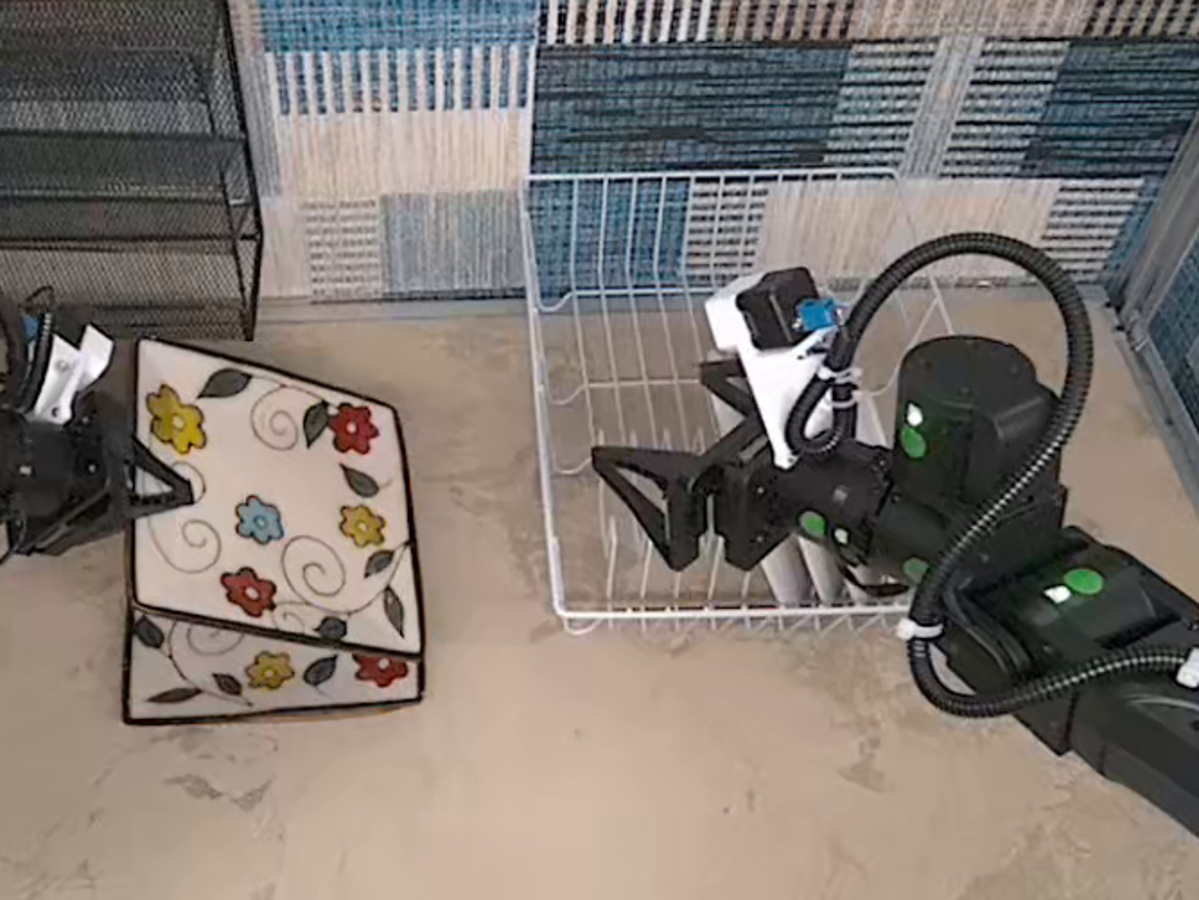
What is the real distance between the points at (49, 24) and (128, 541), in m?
0.452
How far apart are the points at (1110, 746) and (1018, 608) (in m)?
0.064
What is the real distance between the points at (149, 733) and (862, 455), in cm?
54.7
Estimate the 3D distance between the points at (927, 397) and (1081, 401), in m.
0.060
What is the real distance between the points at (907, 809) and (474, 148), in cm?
61.5
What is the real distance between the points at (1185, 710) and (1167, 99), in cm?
77.2
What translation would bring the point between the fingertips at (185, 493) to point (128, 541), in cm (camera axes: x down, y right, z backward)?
2.7, -2.5, 5.1
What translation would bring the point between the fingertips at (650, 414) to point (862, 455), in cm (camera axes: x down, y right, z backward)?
2.2, 8.9, 9.9
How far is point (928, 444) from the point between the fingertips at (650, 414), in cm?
19.7
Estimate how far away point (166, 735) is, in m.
0.971
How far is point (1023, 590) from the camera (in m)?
0.584
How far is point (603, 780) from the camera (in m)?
0.945
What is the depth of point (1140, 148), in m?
1.147
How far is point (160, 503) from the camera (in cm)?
83.8
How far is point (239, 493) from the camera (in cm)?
88.1
